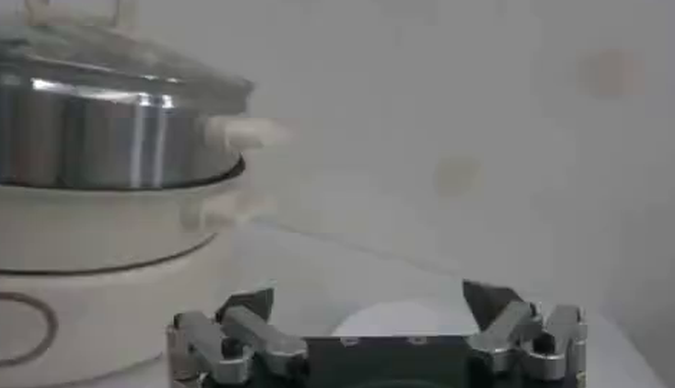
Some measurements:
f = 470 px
Checking: how far is point (596, 5) from my camera right now? The distance between the lens and point (596, 5) is 55.4cm.
Depth reading at point (595, 121)? The range from the camera to point (595, 121) is 58.7cm.
Could you tell me how far apart point (595, 121) and point (596, 5) really are? The distance from point (595, 121) to point (596, 5) is 14.2cm.
